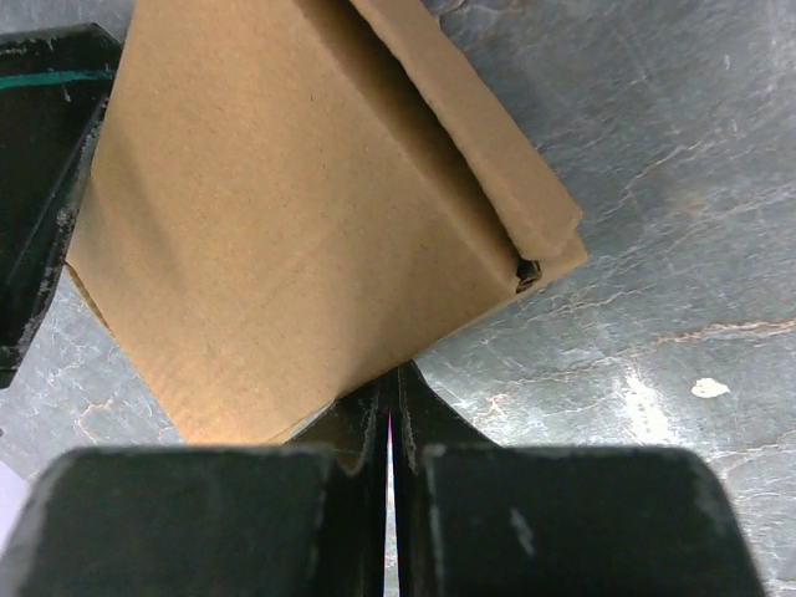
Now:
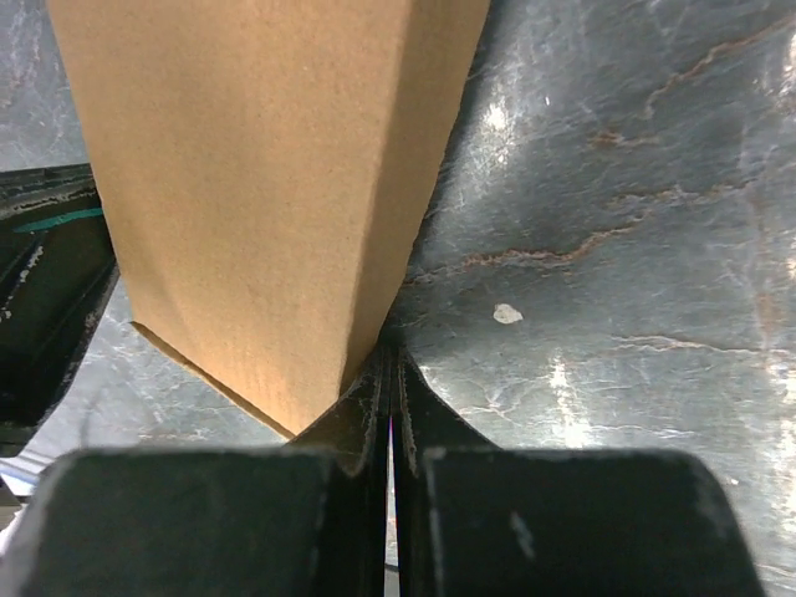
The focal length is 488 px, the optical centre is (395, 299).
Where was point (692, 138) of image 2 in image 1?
out of view
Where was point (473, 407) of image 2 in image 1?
hidden
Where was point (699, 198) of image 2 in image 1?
out of view
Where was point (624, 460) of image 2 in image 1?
on the gripper
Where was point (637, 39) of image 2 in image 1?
out of view
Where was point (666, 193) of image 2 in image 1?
out of view
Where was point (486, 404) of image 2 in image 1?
hidden
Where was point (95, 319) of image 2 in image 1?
moved
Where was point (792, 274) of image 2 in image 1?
out of view
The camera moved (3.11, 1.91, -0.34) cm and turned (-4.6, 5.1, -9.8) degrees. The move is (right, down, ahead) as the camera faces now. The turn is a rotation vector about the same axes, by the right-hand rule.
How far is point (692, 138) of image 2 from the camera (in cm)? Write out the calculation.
Match in image 1: out of view, so can't triangulate
Estimated depth ≈ 8.5 cm
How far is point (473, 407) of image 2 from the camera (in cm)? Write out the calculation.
Match in image 1: hidden, so can't triangulate
Estimated depth ≈ 15.0 cm
